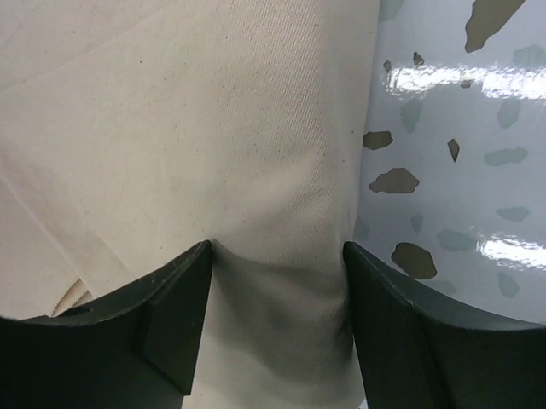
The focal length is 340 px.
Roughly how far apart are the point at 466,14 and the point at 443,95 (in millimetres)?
29

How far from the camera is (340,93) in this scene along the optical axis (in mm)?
128

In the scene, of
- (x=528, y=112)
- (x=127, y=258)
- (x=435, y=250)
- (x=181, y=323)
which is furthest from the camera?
(x=127, y=258)

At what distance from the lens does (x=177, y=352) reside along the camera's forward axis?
98mm

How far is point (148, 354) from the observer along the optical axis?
76 mm

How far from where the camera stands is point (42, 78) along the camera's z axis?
0.607 ft

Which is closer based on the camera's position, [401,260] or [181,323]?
[181,323]

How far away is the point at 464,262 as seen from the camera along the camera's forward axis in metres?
0.14

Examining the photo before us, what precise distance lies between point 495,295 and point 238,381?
12.1cm

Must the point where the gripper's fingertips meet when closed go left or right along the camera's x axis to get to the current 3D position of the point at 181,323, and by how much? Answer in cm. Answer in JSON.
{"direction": "left", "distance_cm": 2.9}

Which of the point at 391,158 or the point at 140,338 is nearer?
the point at 140,338

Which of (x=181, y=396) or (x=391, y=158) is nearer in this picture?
(x=181, y=396)

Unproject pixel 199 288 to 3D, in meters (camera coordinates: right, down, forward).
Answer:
(-0.030, 0.029, 0.123)

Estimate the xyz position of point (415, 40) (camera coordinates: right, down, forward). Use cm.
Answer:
(5.4, -6.7, 13.2)

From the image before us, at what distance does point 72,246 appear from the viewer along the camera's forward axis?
20.5cm

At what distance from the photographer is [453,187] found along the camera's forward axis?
0.14 m

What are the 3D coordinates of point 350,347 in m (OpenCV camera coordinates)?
(0.028, 0.055, 0.135)

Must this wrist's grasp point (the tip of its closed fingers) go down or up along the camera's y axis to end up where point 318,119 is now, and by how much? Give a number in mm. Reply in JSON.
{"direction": "up", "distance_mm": 50}

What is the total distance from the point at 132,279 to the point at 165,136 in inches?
3.28

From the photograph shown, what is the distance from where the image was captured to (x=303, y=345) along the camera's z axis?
134 mm

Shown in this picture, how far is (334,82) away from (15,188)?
209mm

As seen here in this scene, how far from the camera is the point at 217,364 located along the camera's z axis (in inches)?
6.32

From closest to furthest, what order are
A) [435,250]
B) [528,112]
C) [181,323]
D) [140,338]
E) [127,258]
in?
[140,338] < [181,323] < [528,112] < [435,250] < [127,258]

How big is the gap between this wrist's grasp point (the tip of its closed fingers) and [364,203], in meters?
0.05

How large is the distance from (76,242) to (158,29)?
0.440 feet

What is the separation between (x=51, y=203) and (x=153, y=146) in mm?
91

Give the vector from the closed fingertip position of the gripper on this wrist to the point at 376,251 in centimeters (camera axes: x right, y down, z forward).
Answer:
(4.8, 0.2, 1.1)
